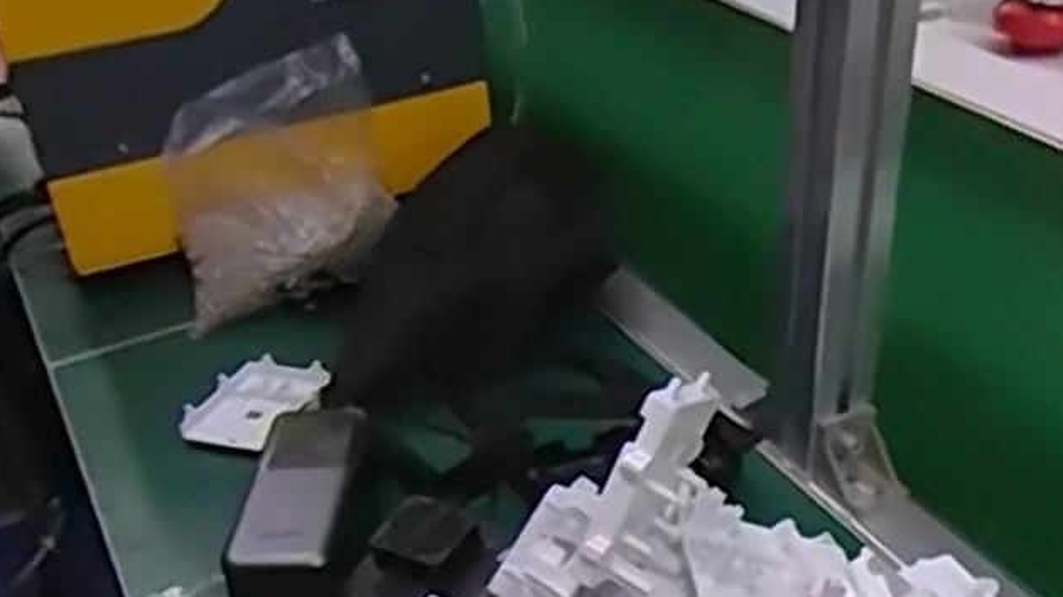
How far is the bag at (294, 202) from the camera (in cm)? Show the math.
Opposite edges: (341, 34), (194, 333)
Actual span ≈ 23.9 cm
Apparent span = √((341 − 194)² + (333 − 34)²) = 333 px
Focal length ≈ 1260 px
Distance from the camera = focal length × actual span ÷ apparent span = 1260 × 23.9 ÷ 333 = 90.4 cm
